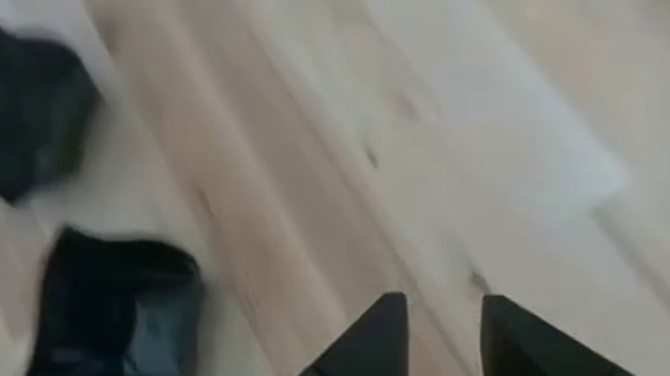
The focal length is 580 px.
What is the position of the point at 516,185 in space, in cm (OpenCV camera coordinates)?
(7.9, -0.1, 24.8)

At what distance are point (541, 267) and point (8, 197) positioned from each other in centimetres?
27.4

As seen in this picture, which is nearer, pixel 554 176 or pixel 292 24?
pixel 554 176

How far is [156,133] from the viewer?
332mm

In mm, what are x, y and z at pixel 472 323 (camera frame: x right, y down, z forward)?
(59, 58, 244)

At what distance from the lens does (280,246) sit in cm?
28.8

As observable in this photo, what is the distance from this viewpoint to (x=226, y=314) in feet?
0.961

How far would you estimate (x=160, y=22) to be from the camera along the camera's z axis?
1.137 ft

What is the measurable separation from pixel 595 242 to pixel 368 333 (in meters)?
0.177

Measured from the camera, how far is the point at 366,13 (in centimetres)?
29.3

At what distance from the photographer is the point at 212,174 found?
31.2 centimetres

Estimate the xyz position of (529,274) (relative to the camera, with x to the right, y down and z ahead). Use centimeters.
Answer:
(8.2, 3.7, 23.9)

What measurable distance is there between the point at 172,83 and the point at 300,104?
8.1 centimetres

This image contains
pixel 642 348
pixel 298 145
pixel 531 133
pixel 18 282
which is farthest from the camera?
pixel 18 282

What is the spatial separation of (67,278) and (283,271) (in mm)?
102

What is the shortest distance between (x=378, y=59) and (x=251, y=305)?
13.5 cm

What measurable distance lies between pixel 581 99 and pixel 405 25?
9.1cm

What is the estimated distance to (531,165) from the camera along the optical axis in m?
0.247

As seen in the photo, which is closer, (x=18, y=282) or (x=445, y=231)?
(x=445, y=231)

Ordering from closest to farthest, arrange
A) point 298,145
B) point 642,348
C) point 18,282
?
point 642,348 < point 298,145 < point 18,282

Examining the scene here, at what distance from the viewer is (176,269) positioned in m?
0.285

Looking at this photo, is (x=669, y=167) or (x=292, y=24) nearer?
(x=669, y=167)

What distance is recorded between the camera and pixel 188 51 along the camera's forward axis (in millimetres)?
334
